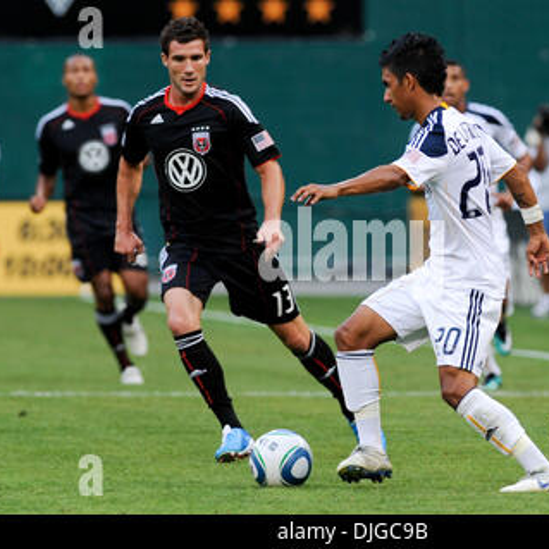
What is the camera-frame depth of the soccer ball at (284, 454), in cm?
830.5
